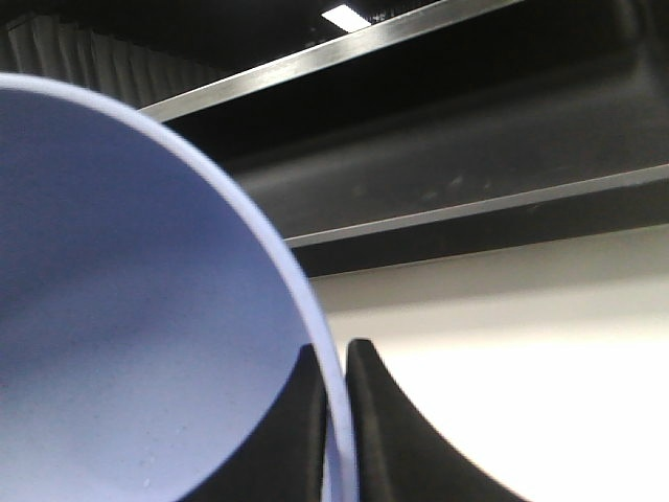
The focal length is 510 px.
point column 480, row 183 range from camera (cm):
31.1
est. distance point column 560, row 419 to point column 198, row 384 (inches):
10.2
